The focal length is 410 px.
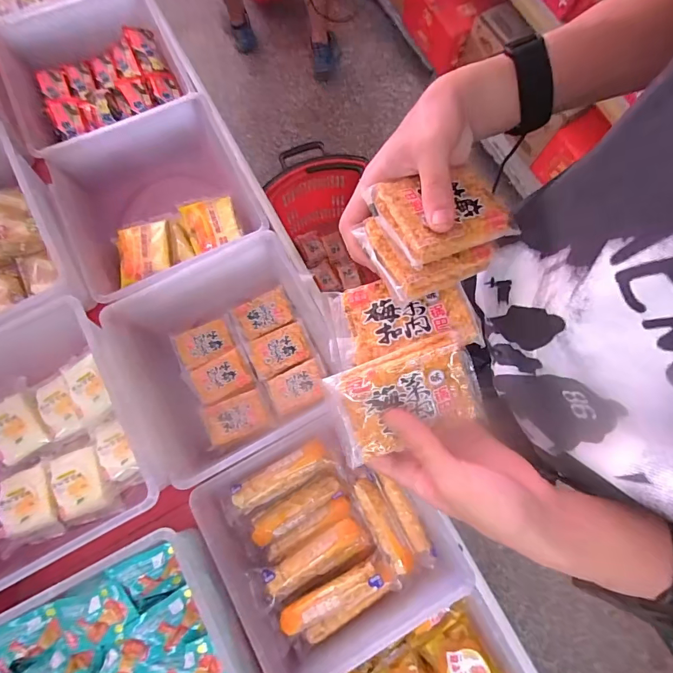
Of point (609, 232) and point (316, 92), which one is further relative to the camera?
point (316, 92)

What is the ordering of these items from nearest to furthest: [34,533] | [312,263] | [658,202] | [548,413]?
[658,202] < [548,413] < [34,533] < [312,263]

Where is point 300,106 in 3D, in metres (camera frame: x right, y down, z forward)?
(-0.156, -0.996, 1.783)

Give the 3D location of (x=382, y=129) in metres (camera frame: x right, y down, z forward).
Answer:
(0.199, -0.904, 1.791)

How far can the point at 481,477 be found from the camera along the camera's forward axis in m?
0.281

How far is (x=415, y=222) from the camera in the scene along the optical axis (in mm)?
293

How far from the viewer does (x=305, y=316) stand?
2.358ft

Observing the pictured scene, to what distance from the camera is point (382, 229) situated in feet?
0.999

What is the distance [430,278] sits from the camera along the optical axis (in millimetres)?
295

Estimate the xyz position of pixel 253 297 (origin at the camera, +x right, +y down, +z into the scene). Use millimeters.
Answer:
(-157, -73, 779)

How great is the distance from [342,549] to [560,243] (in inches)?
20.41

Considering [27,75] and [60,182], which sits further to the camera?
[27,75]

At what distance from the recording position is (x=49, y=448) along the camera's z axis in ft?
2.044

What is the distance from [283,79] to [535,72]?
1.772 meters

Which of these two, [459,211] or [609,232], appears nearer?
[609,232]

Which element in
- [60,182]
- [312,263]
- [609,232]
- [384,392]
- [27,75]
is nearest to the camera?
[609,232]

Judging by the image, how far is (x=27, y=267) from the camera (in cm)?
64.5

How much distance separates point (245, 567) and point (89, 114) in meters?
0.865

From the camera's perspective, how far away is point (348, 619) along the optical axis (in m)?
0.589

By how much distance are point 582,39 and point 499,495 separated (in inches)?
13.60

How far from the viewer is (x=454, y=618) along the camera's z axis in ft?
1.943

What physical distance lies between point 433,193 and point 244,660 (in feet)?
1.868

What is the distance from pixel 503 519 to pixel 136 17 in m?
1.056
